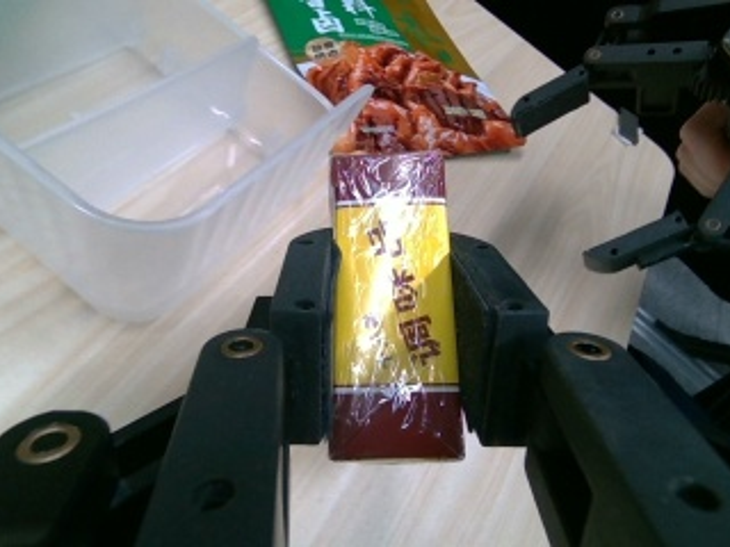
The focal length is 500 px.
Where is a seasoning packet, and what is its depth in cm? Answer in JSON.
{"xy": [398, 420], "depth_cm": 9.7}
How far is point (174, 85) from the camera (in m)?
0.204
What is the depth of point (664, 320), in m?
1.311
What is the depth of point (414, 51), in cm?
37.3
